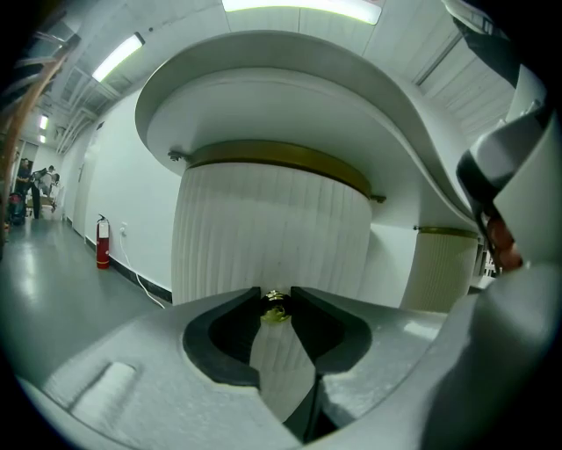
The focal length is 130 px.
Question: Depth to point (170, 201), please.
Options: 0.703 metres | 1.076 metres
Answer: 0.703 metres

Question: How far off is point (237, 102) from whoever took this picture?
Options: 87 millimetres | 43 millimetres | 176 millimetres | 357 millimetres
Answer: 87 millimetres

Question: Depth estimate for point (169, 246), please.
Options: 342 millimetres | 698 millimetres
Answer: 698 millimetres

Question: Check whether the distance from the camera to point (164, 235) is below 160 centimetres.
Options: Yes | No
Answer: Yes

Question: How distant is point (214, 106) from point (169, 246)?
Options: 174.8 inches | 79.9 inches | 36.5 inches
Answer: 36.5 inches

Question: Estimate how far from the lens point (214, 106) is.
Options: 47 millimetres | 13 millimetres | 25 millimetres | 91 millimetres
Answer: 91 millimetres

